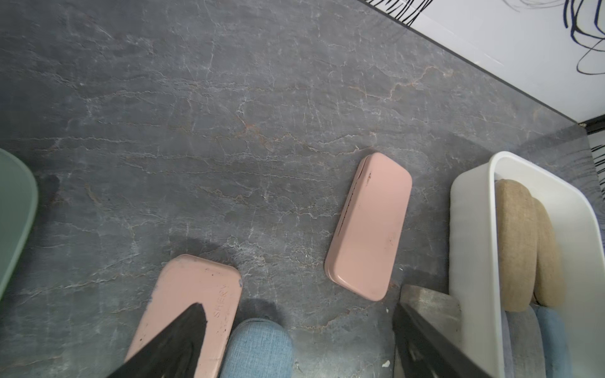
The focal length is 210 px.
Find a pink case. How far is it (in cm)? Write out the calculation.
Location: (360, 259)
Edge pixels: (351, 290), (394, 161)
Size in pixels = sqrt((394 - 351)^2 + (290 - 161)^2) = 136 px
Actual size: about 16.0 cm
Depth = focal length * actual size / size in pixels = 210 * 16.0 / 136 = 24.7 cm
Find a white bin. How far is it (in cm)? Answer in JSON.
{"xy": [473, 244], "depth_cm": 27.0}
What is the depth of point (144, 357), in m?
0.06
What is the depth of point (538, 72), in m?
0.48
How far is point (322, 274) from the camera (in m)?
0.25
